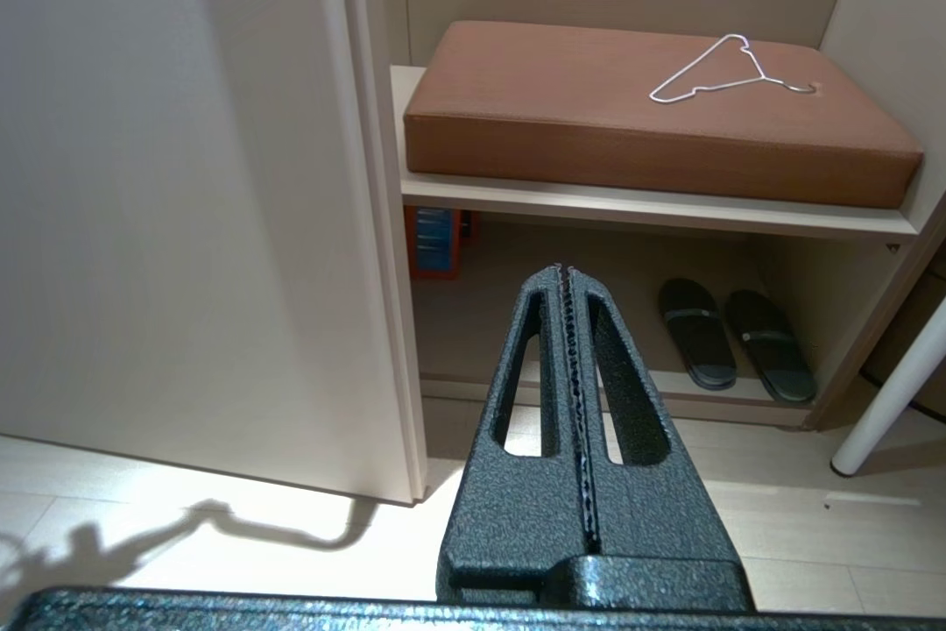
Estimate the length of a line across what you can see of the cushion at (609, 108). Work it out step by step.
Actual size ≈ 66.5 cm
Endpoints: (415, 93), (906, 131)
Size in pixels = √((906 - 415)² + (131 - 93)²) = 492 px
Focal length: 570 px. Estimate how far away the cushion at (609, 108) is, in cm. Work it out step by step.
Depth = focal length · actual size / size in pixels = 570 · 66.5 / 492 = 77.0 cm
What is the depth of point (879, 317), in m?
0.824
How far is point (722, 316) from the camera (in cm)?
111.6
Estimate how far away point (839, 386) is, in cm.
92.6
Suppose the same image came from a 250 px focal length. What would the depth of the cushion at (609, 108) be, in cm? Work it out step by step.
Depth = focal length · actual size / size in pixels = 250 · 66.5 / 492 = 33.8 cm
